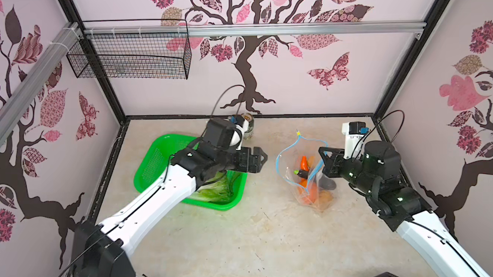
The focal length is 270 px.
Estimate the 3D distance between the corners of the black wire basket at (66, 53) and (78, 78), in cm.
8.1
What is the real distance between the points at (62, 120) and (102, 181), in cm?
32.6
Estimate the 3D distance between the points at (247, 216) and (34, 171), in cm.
65.2
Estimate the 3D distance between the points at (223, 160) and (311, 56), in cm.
64.0
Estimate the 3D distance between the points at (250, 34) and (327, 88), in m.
0.430
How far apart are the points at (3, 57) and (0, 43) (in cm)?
3.2
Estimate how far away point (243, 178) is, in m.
0.931
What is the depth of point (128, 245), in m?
0.436
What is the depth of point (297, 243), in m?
0.878
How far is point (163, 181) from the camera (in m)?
0.518
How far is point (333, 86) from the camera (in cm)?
117.2
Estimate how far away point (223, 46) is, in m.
1.026
